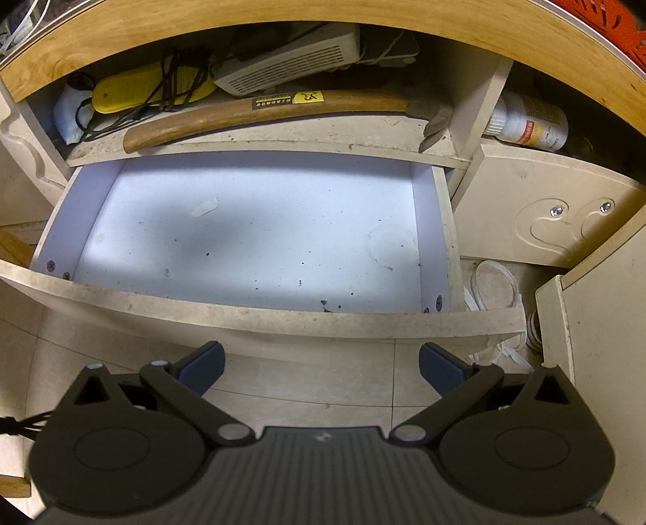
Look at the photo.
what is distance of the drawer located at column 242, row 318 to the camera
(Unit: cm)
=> About 16.5 cm.
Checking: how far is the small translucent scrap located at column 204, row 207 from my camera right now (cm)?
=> About 29.5 cm.
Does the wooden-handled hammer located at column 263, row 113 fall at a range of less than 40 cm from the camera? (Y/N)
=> Y.
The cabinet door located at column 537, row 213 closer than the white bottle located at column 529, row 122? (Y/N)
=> N.
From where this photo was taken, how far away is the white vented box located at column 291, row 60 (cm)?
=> About 20.8 cm.
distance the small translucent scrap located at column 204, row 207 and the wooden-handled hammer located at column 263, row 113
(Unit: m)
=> About 0.124 m.
